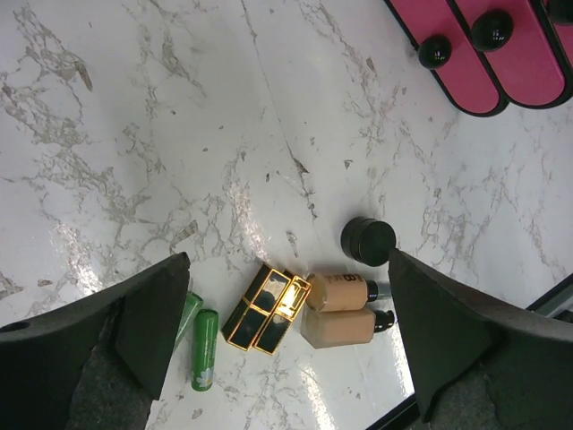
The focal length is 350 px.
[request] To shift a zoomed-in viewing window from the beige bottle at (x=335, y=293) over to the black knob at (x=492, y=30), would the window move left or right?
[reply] right
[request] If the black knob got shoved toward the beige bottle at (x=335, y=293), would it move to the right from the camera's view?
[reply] no
